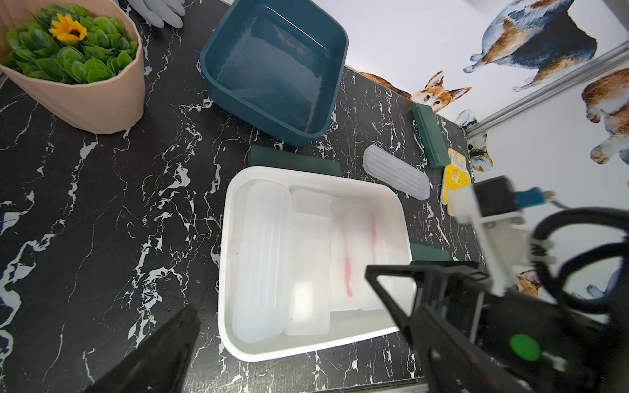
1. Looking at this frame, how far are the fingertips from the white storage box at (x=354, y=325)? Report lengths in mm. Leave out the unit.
323
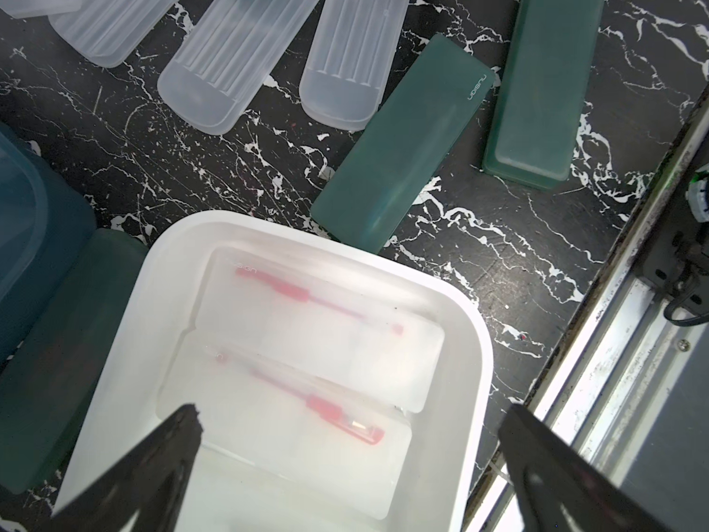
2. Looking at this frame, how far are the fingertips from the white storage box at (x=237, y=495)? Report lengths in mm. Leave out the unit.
226
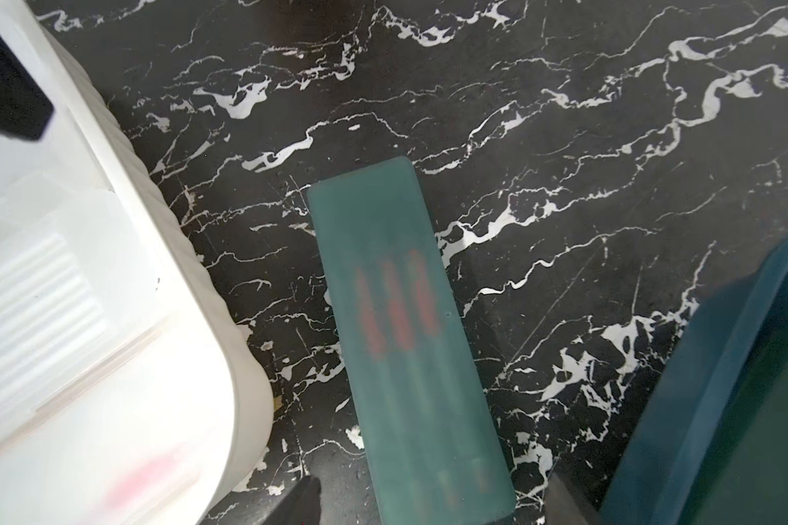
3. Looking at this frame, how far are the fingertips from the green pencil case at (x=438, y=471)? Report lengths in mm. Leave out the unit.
80
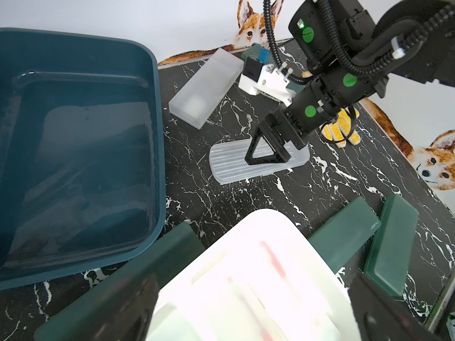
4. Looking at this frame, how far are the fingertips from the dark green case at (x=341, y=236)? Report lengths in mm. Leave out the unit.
329
